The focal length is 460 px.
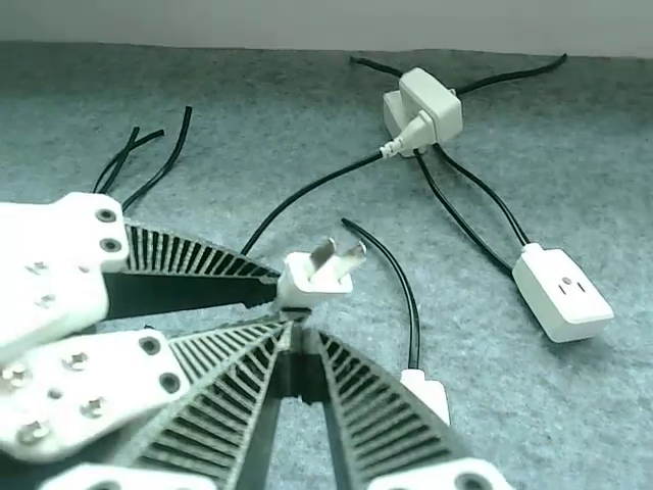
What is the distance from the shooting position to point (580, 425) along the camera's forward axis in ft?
0.716

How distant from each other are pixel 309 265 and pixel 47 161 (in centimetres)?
36.3

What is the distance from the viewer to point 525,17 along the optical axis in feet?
1.351

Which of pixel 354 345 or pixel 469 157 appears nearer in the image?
pixel 354 345

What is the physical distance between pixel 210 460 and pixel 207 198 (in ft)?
0.956

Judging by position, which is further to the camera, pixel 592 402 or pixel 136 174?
pixel 136 174

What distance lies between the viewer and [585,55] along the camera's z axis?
422mm

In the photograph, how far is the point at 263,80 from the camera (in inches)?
17.90

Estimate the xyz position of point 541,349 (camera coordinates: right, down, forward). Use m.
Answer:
(0.107, 0.055, 0.244)

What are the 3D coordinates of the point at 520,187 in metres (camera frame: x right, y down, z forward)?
(0.127, -0.041, 0.322)

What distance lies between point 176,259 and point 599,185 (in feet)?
0.954

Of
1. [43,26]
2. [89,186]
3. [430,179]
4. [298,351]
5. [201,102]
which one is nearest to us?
[298,351]

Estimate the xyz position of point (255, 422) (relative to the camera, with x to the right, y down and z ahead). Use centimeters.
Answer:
(-1.6, 3.4, 9.0)

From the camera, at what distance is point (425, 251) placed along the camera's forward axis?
29.5 centimetres

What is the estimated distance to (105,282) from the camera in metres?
0.125

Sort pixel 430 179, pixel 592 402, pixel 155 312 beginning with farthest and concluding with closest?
pixel 430 179 → pixel 592 402 → pixel 155 312

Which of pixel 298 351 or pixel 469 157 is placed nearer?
pixel 298 351

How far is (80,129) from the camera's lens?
432 millimetres

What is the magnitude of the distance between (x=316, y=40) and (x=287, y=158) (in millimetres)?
172

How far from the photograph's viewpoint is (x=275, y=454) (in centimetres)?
22.6

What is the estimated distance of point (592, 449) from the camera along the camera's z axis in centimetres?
21.1

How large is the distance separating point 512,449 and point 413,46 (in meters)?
0.378

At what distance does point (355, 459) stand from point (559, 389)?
0.185 meters
